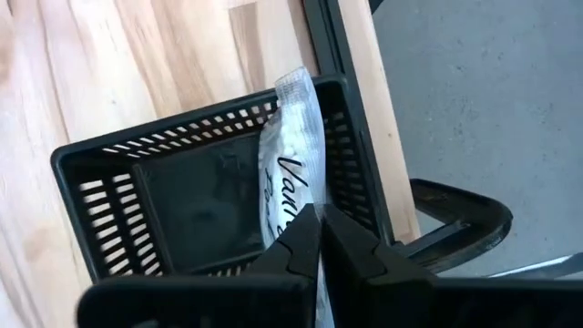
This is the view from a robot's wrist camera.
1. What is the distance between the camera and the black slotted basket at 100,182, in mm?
Its depth is about 171 mm.
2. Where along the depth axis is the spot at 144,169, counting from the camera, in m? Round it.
0.20 m from the camera.
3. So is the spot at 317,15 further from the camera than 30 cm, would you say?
no
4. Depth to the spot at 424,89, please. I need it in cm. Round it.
The depth is 97 cm.
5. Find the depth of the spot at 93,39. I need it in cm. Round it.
20 cm from the camera.
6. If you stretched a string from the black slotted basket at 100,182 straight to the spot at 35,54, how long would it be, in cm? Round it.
Estimated: 11 cm.
